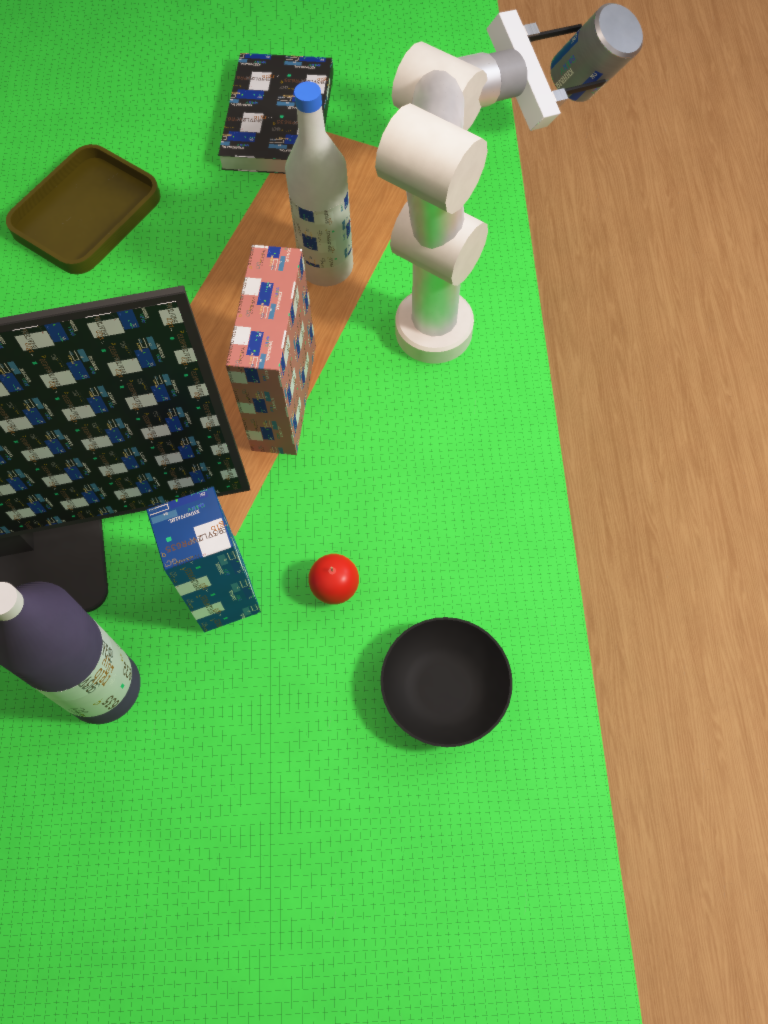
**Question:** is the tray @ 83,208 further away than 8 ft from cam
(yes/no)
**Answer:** no

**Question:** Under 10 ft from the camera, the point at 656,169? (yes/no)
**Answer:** yes

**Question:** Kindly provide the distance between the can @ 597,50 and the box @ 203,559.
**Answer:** around 2.7 ft

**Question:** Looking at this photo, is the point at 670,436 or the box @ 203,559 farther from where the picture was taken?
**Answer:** the point at 670,436

